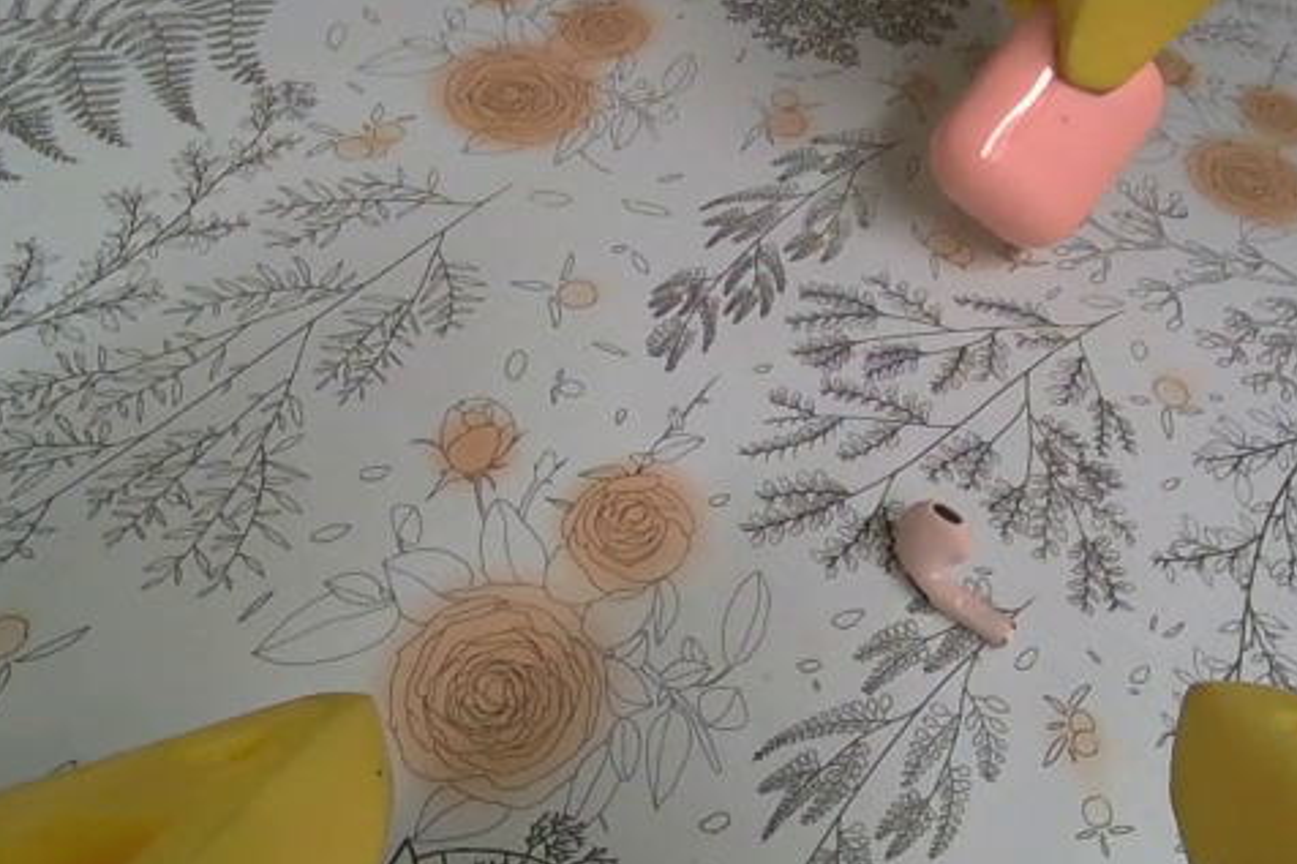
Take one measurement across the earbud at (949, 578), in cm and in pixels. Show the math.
Real span ≈ 2.8 cm
Opposite edges: (915, 504), (973, 631)
Span in pixels = √((973 − 915)² + (631 − 504)²) = 140 px
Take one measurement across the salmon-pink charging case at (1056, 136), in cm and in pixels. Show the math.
Real span ≈ 4.5 cm
Opposite edges: (979, 77), (1115, 181)
Span in pixels = √((1115 − 979)² + (181 − 77)²) = 171 px
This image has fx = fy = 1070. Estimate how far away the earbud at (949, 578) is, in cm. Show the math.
Distance from the camera = focal length × real span / span in pixels = 1070 × 2.8 / 140 = 21.4 cm
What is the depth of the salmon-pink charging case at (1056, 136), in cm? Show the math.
Distance from the camera = focal length × real span / span in pixels = 1070 × 4.5 / 171 = 28.2 cm
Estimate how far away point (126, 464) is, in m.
0.214
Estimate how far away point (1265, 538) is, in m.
0.240
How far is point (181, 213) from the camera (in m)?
0.258
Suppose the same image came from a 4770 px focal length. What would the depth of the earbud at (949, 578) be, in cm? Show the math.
Distance from the camera = focal length × real span / span in pixels = 4770 × 2.8 / 140 = 95.4 cm
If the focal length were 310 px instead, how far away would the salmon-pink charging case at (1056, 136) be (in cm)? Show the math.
Distance from the camera = focal length × real span / span in pixels = 310 × 4.5 / 171 = 8.2 cm
